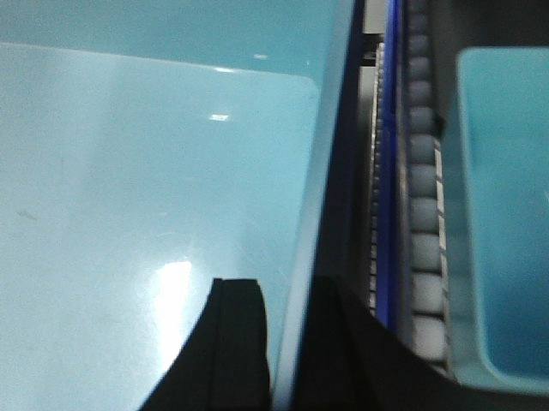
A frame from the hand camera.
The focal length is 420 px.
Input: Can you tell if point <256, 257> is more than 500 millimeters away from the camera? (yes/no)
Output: No.
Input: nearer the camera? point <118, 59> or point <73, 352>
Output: point <73, 352>
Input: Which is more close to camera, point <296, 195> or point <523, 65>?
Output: point <296, 195>
